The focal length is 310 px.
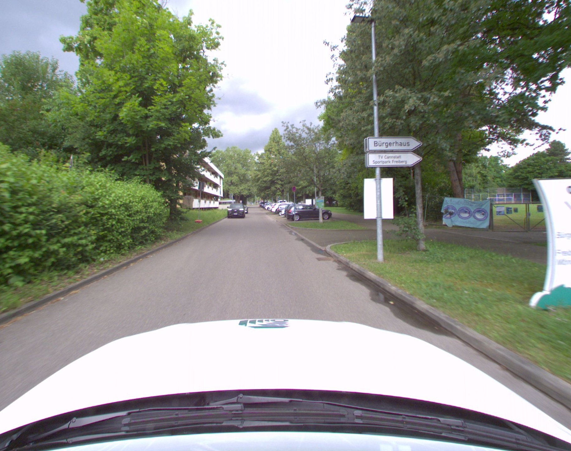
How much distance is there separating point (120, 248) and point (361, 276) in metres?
6.59

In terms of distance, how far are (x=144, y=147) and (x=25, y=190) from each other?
9.97 meters

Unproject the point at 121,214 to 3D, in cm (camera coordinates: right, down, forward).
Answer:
(-462, -29, 816)

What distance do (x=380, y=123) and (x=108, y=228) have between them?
758 cm

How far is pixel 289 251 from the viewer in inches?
411

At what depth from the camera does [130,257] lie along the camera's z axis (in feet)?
26.7

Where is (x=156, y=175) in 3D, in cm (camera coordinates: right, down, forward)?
(-615, -235, 1386)

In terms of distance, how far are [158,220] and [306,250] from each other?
5872 millimetres

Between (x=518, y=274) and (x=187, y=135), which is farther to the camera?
(x=187, y=135)

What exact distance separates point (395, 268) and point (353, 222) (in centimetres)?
1610

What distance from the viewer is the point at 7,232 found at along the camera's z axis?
442 centimetres

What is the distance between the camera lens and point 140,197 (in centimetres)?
990

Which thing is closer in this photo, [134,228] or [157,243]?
[134,228]

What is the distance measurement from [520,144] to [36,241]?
2719 centimetres

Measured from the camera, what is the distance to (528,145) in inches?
861

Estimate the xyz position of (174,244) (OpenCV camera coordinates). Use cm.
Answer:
(-457, 74, 1213)

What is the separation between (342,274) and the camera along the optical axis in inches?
284

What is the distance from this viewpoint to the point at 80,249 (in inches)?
243

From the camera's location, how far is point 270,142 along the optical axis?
156 feet

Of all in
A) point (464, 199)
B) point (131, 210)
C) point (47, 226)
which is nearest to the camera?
point (47, 226)

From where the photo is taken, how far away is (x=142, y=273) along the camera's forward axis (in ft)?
22.9

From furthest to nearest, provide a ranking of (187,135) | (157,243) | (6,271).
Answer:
(187,135) → (157,243) → (6,271)

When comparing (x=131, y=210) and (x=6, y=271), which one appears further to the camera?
(x=131, y=210)
